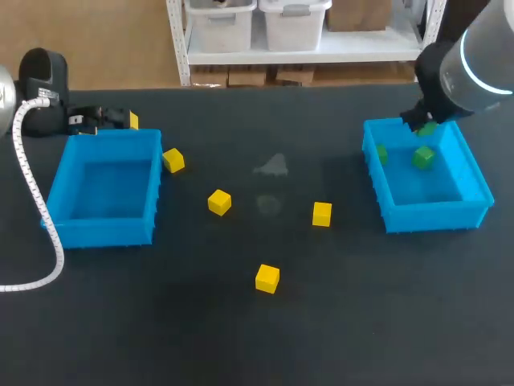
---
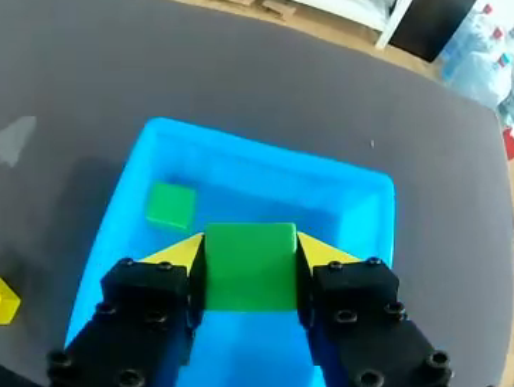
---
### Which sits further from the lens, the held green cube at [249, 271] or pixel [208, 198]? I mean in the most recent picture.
pixel [208, 198]

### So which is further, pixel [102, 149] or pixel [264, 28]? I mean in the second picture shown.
pixel [264, 28]

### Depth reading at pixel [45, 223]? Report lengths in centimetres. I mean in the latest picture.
21.3 centimeters

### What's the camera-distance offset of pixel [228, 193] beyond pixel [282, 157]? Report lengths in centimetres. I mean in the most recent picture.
5.3 centimeters

